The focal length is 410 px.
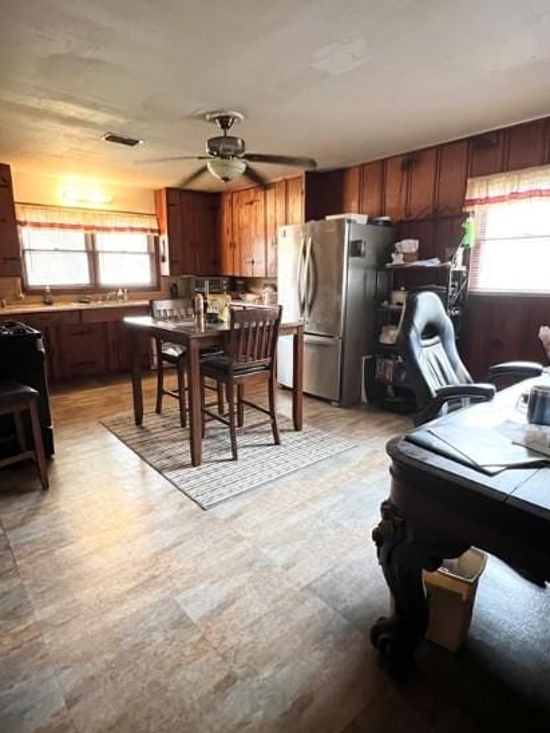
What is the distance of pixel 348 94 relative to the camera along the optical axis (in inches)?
101

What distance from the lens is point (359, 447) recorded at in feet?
10.0

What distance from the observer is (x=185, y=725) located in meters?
1.21

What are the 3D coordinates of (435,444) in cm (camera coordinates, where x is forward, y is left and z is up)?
(120, -45, -22)

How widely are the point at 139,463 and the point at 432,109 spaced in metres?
3.15

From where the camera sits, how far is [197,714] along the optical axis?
1238mm

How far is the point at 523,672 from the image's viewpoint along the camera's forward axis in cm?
140

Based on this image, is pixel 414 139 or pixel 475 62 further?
pixel 414 139

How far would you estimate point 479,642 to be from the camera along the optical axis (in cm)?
150

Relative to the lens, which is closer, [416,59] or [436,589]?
[436,589]

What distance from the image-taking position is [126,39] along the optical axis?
6.15ft

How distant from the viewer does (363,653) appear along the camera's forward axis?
1.44 m

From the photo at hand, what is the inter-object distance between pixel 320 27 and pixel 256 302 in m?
3.41

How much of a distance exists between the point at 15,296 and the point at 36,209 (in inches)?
40.3

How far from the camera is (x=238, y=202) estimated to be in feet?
17.4

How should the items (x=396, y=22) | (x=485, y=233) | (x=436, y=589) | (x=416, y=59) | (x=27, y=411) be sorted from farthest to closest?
(x=485, y=233), (x=27, y=411), (x=416, y=59), (x=396, y=22), (x=436, y=589)

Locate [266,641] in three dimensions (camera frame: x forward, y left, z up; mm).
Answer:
(1480, 34, -959)

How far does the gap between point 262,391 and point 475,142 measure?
2906 millimetres

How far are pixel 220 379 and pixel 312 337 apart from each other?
56.8 inches

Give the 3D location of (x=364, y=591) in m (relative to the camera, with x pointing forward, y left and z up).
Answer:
(1.71, -0.35, -0.90)

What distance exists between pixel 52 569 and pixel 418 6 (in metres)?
2.87

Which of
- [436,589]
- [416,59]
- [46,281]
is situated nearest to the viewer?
[436,589]

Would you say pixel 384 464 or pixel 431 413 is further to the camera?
pixel 384 464
